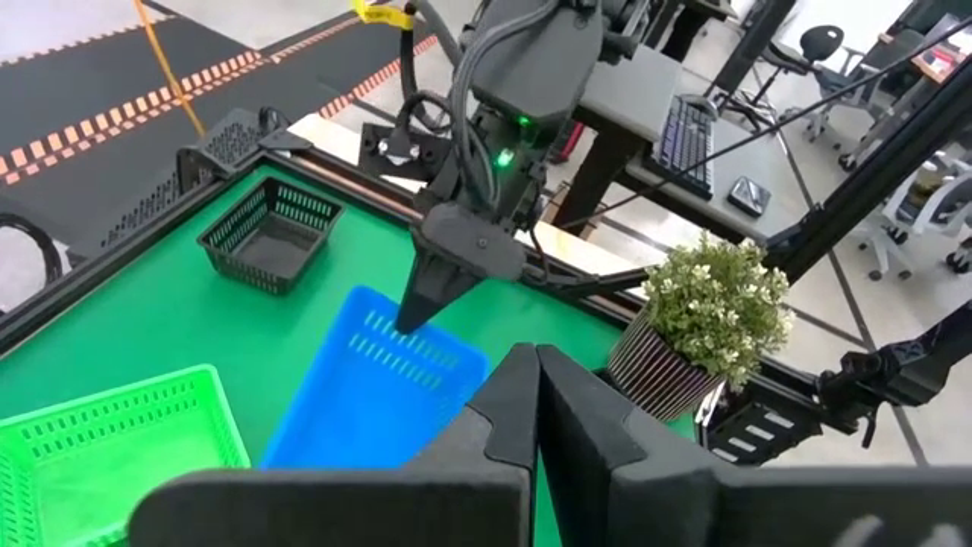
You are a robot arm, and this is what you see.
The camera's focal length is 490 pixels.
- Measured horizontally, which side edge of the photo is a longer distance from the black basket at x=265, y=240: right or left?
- Right.
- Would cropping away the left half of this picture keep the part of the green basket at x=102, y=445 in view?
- No.
